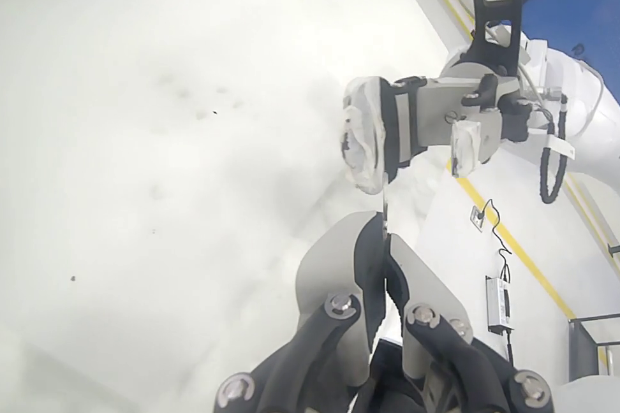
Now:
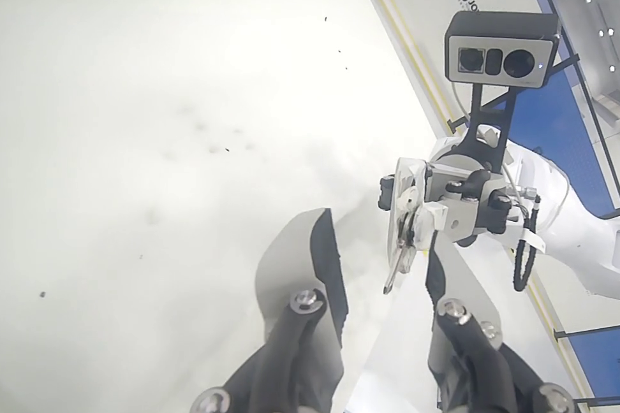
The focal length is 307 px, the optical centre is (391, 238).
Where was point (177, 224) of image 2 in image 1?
[182, 195]
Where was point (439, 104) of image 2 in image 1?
[459, 14]
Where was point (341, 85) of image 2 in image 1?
[330, 14]
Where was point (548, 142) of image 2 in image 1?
[592, 35]
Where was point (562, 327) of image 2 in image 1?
[617, 241]
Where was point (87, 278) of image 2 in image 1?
[111, 259]
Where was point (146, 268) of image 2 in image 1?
[162, 241]
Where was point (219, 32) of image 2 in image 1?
out of view
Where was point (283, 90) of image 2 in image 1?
[264, 34]
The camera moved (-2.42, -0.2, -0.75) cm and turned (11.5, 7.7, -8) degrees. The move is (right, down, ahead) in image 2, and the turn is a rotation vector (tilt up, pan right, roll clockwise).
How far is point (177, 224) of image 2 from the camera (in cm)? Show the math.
Match in image 1: (182, 195)
Lens distortion: too large to triangulate
Depth ≈ 17.7 cm
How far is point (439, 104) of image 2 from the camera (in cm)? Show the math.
Match in image 1: (459, 14)
Lens distortion: too large to triangulate
Depth ≈ 292.2 cm
